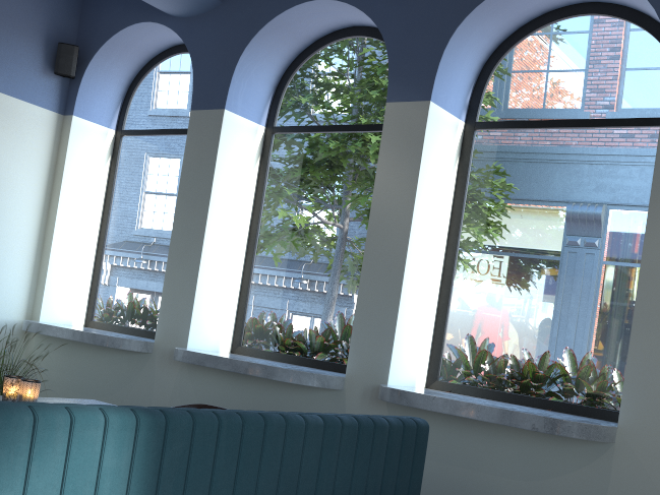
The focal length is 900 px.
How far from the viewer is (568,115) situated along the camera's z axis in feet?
17.9

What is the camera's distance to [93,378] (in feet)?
21.6

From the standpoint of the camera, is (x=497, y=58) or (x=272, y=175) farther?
(x=272, y=175)

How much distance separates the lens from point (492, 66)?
576 centimetres

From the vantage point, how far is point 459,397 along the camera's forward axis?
4.98 metres

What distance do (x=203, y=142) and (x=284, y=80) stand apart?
79 centimetres

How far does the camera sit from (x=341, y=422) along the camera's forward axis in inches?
122

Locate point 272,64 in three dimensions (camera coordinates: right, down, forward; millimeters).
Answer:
(-420, -1309, 6541)

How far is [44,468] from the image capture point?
6.62 feet

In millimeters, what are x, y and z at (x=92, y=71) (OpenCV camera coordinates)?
(-1921, -1420, 7241)

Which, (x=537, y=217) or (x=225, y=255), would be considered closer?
(x=537, y=217)

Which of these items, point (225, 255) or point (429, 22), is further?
point (225, 255)

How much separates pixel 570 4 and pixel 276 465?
383 cm

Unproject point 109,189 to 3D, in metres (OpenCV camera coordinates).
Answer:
(-1.86, -0.49, 7.52)

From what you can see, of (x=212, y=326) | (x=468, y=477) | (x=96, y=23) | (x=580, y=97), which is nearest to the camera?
(x=468, y=477)

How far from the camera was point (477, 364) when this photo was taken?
18.0ft

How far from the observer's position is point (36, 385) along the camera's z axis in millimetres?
3372

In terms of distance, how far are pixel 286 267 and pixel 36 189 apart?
2.22 meters

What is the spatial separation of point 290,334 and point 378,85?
1.80 metres

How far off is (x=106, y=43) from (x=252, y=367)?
3175 mm

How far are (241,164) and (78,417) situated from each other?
14.7ft

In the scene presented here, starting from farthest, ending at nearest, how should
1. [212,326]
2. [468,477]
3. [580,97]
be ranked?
[212,326]
[580,97]
[468,477]

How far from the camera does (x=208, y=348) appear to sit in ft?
20.7
